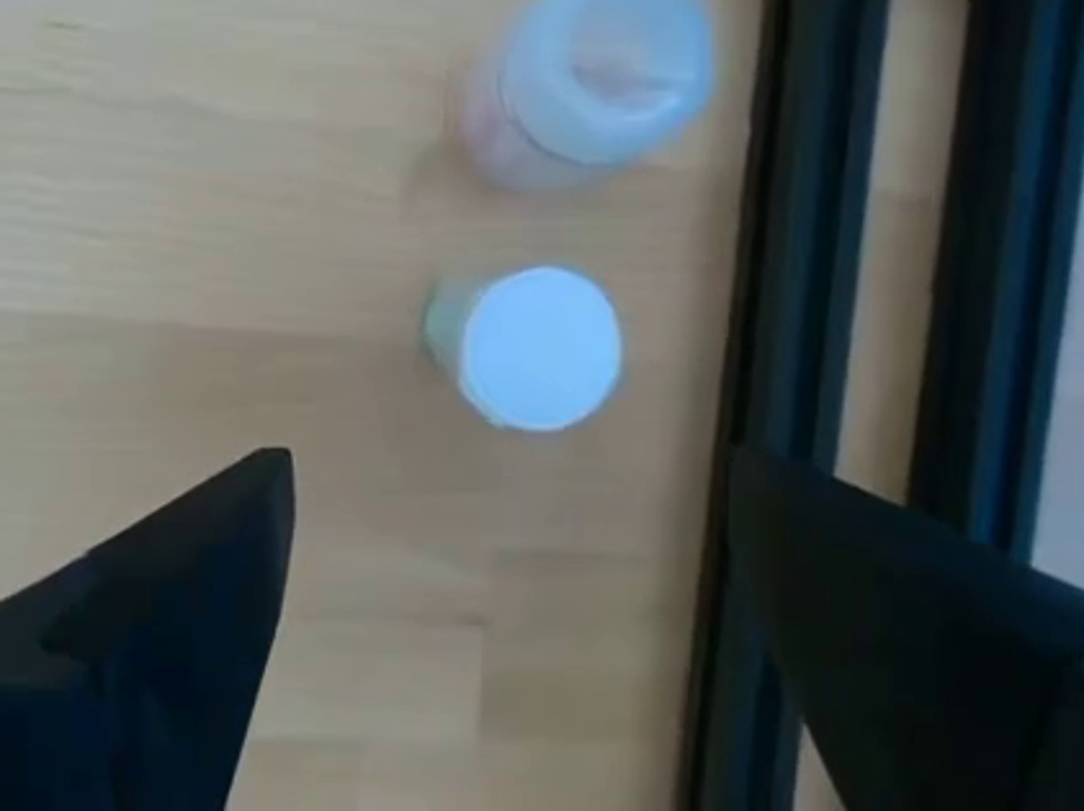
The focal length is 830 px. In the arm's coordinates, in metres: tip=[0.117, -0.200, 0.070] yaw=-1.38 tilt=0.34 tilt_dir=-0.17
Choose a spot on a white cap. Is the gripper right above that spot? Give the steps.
White cap: pixel (536, 348)
Where the gripper would land: (441, 407)
Offset right in the image ≈ 0.007 m
Offset up in the image ≈ 0.017 m
Image right, in the arm's axes = (cos(yaw), sin(yaw)) = (cos(-1.38), sin(-1.38)) = (0.190, -0.982)
Image up, in the arm's axes = (-sin(yaw), cos(yaw)) = (0.982, 0.190)
Move = offset right × image right + offset up × image up = 0.007 × (0.190, -0.982) + 0.017 × (0.982, 0.190) = (0.018, -0.004) m
New position = tip + move = (0.117, -0.200) + (0.018, -0.004) = (0.135, -0.204) m
Length of the move = √(0.018² + (-0.004)²) = 0.018 m
Lined up (within 0.02 m)? 0.018 < 0.02, so yes
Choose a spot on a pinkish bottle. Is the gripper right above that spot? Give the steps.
Pinkish bottle: pixel (590, 73)
Where the gripper would land: (441, 407)
Offset right in the image ≈ 0.016 m
Offset up in the image ≈ 0.060 m
Image right, in the arm's axes = (cos(yaw), sin(yaw)) = (cos(-1.38), sin(-1.38)) = (0.190, -0.982)
Image up, in the arm's axes = (-sin(yaw), cos(yaw)) = (0.982, 0.190)
Move = offset right × image right + offset up × image up = 0.016 × (0.190, -0.982) + 0.060 × (0.982, 0.190) = (0.062, -0.004) m
New position = tip + move = (0.117, -0.200) + (0.062, -0.004) = (0.179, -0.204) m
Length of the move = √(0.062² + (-0.004)²) = 0.062 m
Lined up (within 0.02 m)? 0.062 ≥ 0.02, so no
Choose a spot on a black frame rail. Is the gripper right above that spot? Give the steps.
Black frame rail: pixel (814, 271)
Where the gripper would land: (441, 407)
Offset right in the image ≈ 0.080 m
Offset up in the image ≈ 0.031 m
Image right, in the arm's axes = (cos(yaw), sin(yaw)) = (cos(-1.38), sin(-1.38)) = (0.190, -0.982)
Image up, in the arm's axes = (-sin(yaw), cos(yaw)) = (0.982, 0.190)
Move = offset right × image right + offset up × image up = 0.080 × (0.190, -0.982) + 0.031 × (0.982, 0.190) = (0.046, -0.073) m
New position = tip + move = (0.117, -0.200) + (0.046, -0.073) = (0.163, -0.273) m
Length of the move = √(0.046² + (-0.073)²) = 0.086 m
Lined up (within 0.02 m)? 0.086 ≥ 0.02, so no
